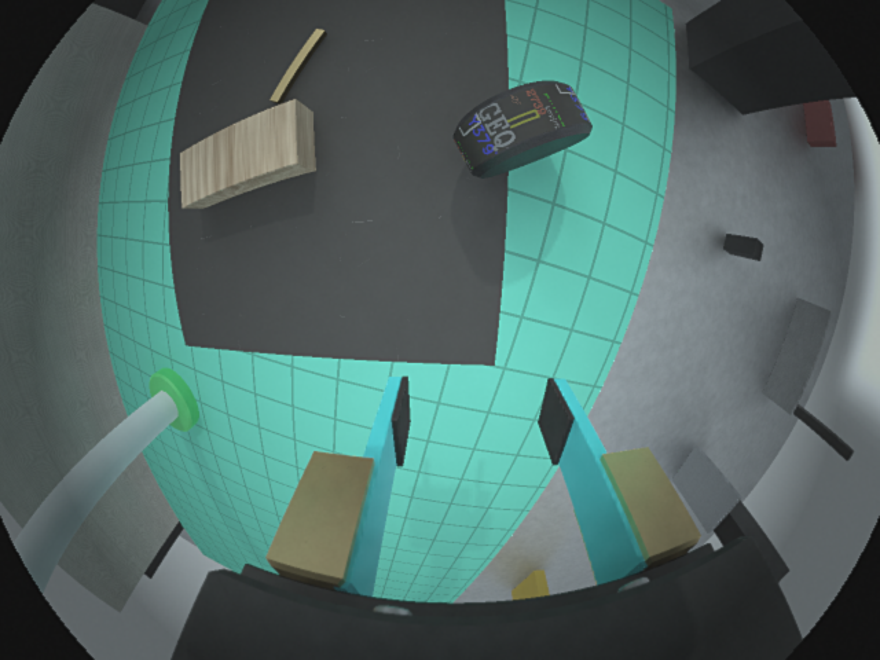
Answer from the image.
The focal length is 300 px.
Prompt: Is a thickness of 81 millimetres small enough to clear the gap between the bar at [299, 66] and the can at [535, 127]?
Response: Yes.

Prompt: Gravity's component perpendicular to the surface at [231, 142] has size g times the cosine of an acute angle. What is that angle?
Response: 0 deg.

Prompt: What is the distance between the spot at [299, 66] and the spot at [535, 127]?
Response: 211 millimetres.

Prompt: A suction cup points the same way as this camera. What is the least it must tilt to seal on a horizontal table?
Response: 19 deg.

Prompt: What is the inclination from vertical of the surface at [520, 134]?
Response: 67 deg.

